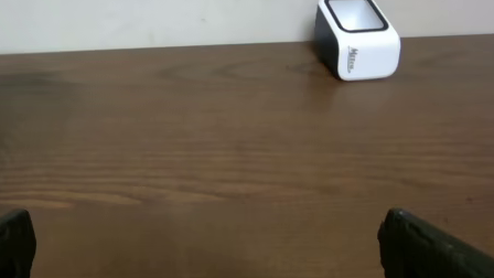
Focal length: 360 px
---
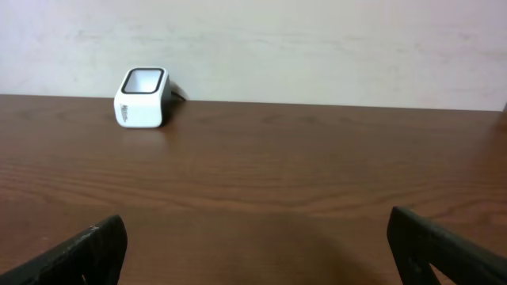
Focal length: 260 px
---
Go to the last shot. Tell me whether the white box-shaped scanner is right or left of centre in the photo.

left

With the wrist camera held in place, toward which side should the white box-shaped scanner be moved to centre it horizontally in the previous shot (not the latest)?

left

